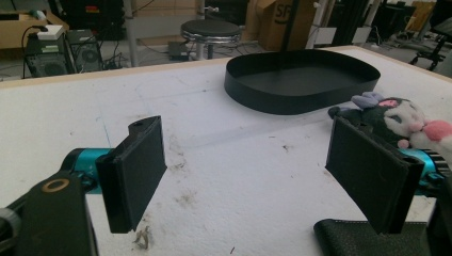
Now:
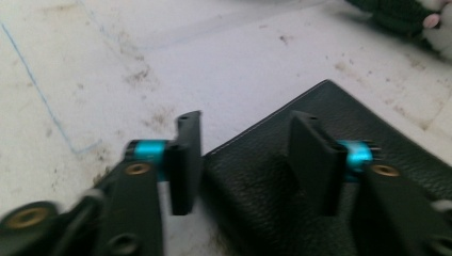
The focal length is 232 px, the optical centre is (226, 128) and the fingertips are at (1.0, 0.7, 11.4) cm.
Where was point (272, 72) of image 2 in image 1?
[272, 172]
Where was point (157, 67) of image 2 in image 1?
[190, 161]
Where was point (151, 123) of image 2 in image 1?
[180, 200]
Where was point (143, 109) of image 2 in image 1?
[176, 190]
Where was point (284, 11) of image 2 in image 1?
[290, 126]
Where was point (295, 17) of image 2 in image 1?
[298, 131]
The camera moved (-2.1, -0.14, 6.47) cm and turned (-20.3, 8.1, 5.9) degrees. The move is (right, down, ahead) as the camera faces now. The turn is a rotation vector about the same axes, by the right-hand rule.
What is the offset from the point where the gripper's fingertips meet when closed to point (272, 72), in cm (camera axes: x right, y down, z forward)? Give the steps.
Same point in image 1: (272, 172)
Lens distortion: small
With the camera's turn undone = (272, 172) rotated by (20.3, -8.1, -5.9) degrees = (238, 86)
Disparity in x = 238 - 272 = -34 px
Pixels from centre = 238 - 226 = 12 px
Depth = (focal length * move right - pixels from centre * move ahead) / disparity = (232 * (-2.1) - 12 * 6.47) / (-34) = (-487.2 - 77.64) / (-34) = -564.84 / (-34) = 16.6 cm
Right of the camera = (x - centre x) * depth / focal length = (272 - 226) * 16.6 / 232 = 3.3 cm
Down from the camera = (y - centre y) * depth / focal length = (72 - 128) * 16.6 / 232 = -4.0 cm
Offset = (right, down, depth) - fingertips = (3.3, -4.0, 16.6) - (1.0, 0.7, 11.4) = (2.3, -4.7, 5.2) cm
Would the fingertips close on that exact spot? no
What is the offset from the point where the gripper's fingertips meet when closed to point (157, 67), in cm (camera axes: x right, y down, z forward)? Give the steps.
Same point in image 1: (190, 161)
Lens distortion: small
With the camera's turn undone = (190, 161) rotated by (20.3, -8.1, -5.9) degrees = (154, 83)
Disparity in y = 83 - 67 = 16 px
Pixels from centre = 83 - 128 = -45 px
Depth = (focal length * move down - pixels from centre * move ahead) / disparity = (232 * (-0.14) - (-45) * 6.47) / 16 = (-32.48 - (-291.15)) / 16 = 258.67 / 16 = 16.2 cm
Right of the camera = (x - centre x) * depth / focal length = (157 - 226) * 16.2 / 232 = -4.8 cm
Down from the camera = (y - centre y) * depth / focal length = (67 - 128) * 16.2 / 232 = -4.3 cm
Offset = (right, down, depth) - fingertips = (-4.8, -4.3, 16.2) - (1.0, 0.7, 11.4) = (-5.8, -5.0, 4.8) cm
Would the fingertips close on that exact spot? no
